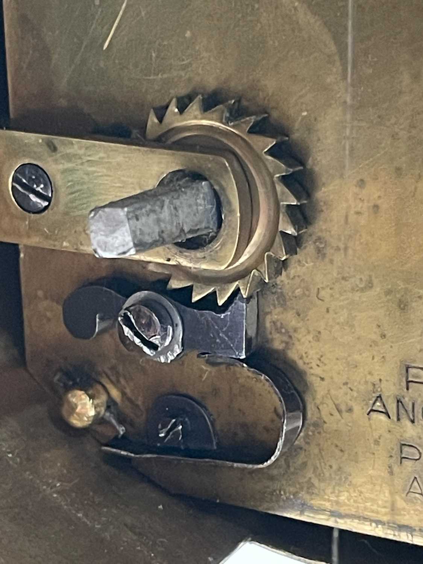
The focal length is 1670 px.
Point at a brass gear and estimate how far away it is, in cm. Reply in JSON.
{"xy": [263, 194], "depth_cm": 19.7}
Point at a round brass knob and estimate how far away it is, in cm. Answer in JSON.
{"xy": [84, 406], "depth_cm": 21.9}
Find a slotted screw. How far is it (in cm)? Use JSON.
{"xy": [31, 188], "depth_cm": 20.7}
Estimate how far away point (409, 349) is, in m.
0.199
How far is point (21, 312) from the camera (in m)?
0.227
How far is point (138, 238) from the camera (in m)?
0.179
